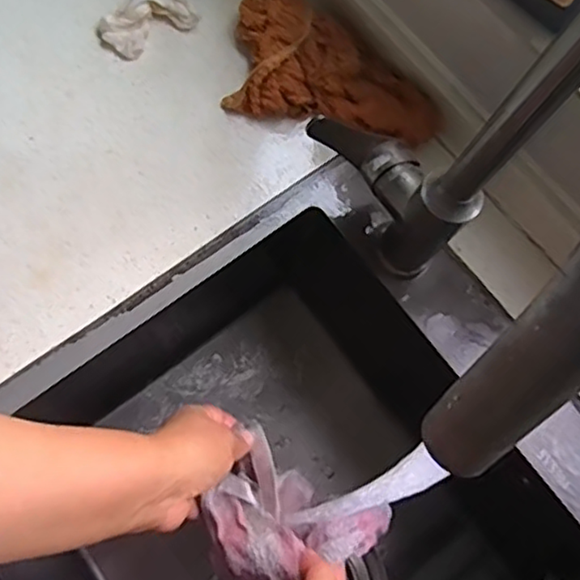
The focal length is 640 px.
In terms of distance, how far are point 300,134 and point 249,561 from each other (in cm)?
34.5

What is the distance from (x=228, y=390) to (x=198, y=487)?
26.5 centimetres

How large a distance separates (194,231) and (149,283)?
0.189 feet

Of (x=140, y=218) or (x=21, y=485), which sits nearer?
(x=21, y=485)

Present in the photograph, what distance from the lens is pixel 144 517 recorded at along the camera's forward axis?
1.410 feet

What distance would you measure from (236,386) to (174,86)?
13.07 inches

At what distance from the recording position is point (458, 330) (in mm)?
559

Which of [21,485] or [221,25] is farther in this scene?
[221,25]

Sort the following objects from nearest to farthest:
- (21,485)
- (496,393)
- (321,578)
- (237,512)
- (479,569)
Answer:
(496,393), (21,485), (321,578), (237,512), (479,569)

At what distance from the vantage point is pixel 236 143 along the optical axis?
56.3 centimetres

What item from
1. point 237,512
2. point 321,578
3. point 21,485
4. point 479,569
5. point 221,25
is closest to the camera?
point 21,485

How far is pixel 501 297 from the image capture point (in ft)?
1.837

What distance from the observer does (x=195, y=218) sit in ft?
1.771

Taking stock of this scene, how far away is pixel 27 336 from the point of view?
0.503 metres

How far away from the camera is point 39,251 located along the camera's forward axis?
0.521 m

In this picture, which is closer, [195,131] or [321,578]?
[321,578]

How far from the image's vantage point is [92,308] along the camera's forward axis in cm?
51.2

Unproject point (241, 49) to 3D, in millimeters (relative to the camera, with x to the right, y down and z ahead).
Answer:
(-46, -228, 583)

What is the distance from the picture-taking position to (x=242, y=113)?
1.852 feet

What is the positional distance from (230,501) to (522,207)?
1.125 feet

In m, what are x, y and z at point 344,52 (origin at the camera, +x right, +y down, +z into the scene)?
(0.049, -0.215, 0.563)

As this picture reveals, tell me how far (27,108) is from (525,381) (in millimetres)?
506

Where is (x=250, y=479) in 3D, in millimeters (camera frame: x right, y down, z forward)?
(-33, 148, 544)
